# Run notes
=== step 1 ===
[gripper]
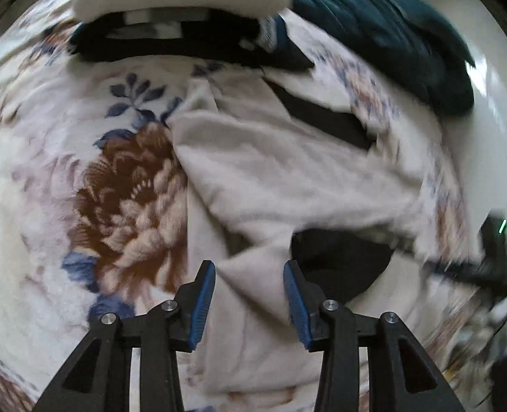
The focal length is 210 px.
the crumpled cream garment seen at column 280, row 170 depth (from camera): 19 centimeters
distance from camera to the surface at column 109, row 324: 6 centimeters
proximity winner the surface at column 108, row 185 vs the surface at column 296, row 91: the surface at column 108, row 185
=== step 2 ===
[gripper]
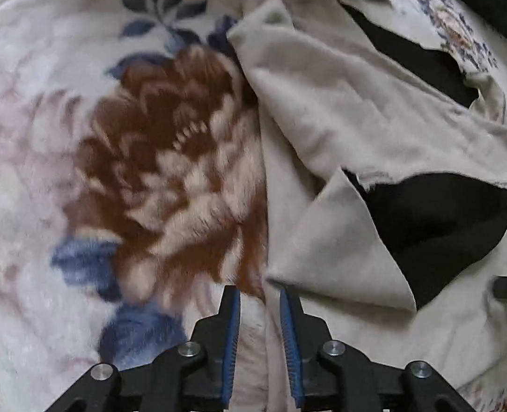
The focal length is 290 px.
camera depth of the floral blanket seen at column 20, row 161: 12 centimeters
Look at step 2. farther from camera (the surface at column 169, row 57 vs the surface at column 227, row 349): the surface at column 169, row 57
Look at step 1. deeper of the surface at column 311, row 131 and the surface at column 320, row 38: the surface at column 320, row 38
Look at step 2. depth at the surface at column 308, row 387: 6 centimeters
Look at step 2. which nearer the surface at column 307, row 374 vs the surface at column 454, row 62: the surface at column 307, row 374
